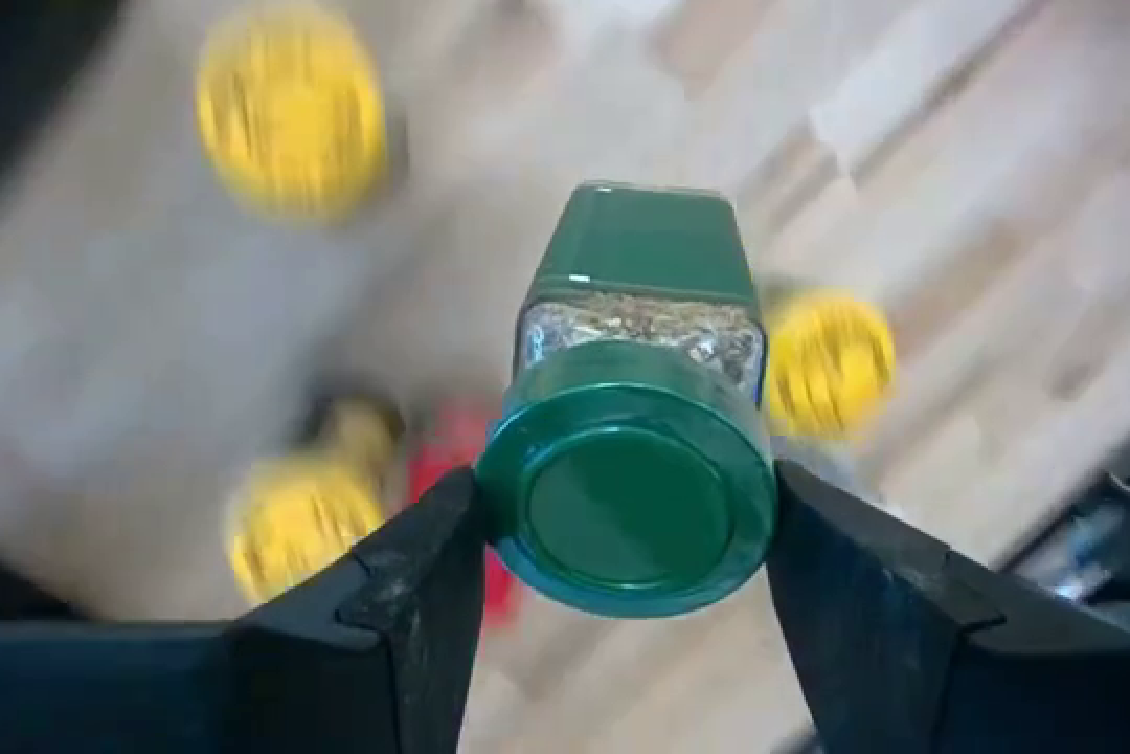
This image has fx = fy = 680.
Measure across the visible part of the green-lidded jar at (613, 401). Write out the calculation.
Physical size ≈ 3.7 cm
Opposite edges: (505, 401), (758, 401)
Size in pixels = 758 − 505 = 253 px
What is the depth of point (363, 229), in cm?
29.2
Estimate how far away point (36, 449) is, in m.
0.30
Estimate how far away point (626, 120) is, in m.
0.30
